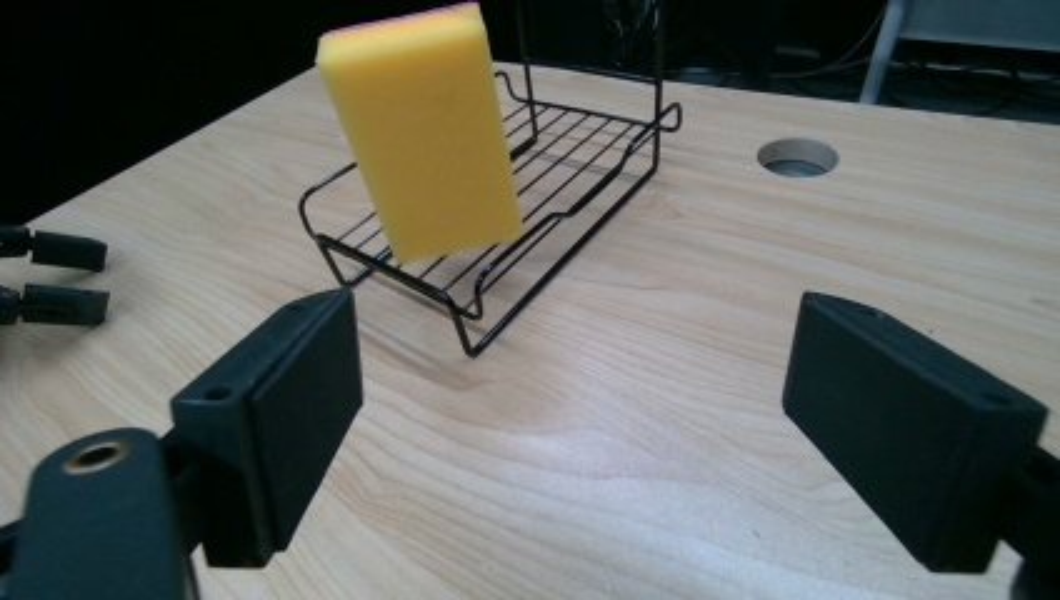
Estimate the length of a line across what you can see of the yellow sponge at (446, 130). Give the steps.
Actual size ≈ 6.6 cm
Endpoints: (353, 150), (500, 119)
Apparent size = √((500 − 353)² + (150 − 119)²) = 150 px
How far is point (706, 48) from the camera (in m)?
1.846
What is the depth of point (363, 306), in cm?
32.3
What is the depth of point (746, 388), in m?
0.243
